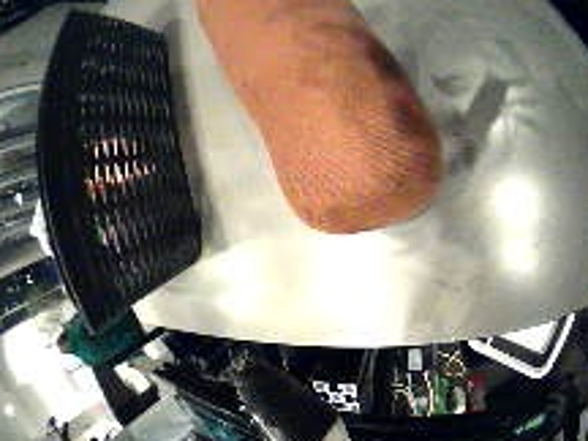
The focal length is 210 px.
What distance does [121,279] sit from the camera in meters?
0.125

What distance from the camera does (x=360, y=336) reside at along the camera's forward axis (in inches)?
6.15

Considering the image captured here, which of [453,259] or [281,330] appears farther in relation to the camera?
[281,330]

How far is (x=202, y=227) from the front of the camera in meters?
0.215

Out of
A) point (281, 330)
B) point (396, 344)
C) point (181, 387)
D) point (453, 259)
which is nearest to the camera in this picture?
point (453, 259)

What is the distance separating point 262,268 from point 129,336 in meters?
2.019

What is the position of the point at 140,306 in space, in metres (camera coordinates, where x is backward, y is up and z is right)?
(-0.372, -0.190, -0.361)

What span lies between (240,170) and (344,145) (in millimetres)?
132

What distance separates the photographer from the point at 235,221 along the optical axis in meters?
0.193

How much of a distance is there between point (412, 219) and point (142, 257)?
0.210 m

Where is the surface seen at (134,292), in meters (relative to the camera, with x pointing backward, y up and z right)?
(-0.138, -0.058, -0.138)

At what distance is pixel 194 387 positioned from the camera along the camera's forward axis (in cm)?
25.6

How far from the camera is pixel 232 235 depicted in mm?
197

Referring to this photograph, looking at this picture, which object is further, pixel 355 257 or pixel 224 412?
pixel 224 412

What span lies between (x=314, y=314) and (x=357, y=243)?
0.077 meters

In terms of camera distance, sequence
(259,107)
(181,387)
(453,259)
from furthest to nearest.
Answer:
(181,387) > (453,259) > (259,107)

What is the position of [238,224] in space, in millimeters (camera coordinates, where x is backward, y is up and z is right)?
(-192, -3, -53)

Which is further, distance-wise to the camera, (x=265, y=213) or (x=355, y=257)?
(x=265, y=213)

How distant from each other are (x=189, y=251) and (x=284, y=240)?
108 mm

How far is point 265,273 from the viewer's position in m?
0.188

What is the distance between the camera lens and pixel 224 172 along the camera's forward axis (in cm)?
18.7

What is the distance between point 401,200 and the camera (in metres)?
0.071

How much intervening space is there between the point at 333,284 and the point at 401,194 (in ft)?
0.361
